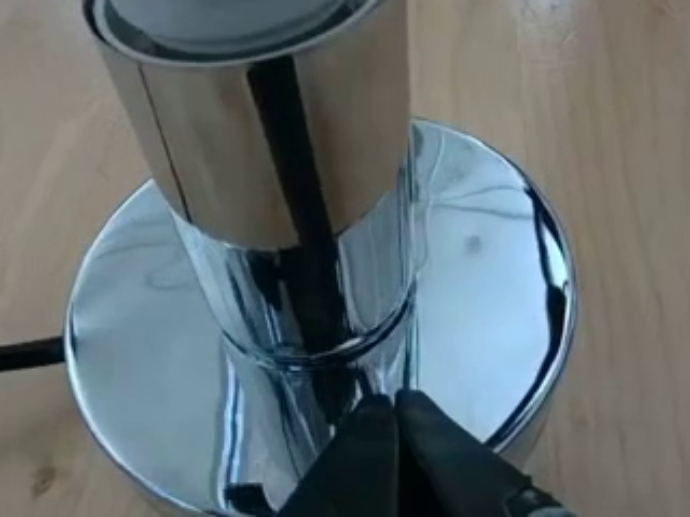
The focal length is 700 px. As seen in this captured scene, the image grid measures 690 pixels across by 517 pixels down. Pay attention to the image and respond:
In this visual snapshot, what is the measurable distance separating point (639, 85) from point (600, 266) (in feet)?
0.192

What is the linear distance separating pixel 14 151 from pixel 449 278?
12.3 cm

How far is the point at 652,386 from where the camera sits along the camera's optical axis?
0.125m

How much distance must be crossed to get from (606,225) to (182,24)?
0.106m

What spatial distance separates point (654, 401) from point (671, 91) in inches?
3.41

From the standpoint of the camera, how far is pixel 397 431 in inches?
3.48

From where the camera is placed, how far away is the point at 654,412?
122 millimetres

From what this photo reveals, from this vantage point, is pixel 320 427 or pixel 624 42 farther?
pixel 624 42

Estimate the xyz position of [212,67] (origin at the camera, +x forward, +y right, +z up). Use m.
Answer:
(0.075, -0.014, 0.020)

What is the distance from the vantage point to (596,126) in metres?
0.169

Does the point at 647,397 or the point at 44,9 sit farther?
the point at 44,9

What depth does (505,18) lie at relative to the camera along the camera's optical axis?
19.9 cm

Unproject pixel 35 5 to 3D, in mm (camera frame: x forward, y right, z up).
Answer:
(235, -103, 84)

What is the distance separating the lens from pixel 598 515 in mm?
111

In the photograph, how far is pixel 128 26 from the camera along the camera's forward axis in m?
0.076

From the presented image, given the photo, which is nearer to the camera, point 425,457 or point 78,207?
point 425,457

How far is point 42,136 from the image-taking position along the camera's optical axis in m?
0.189
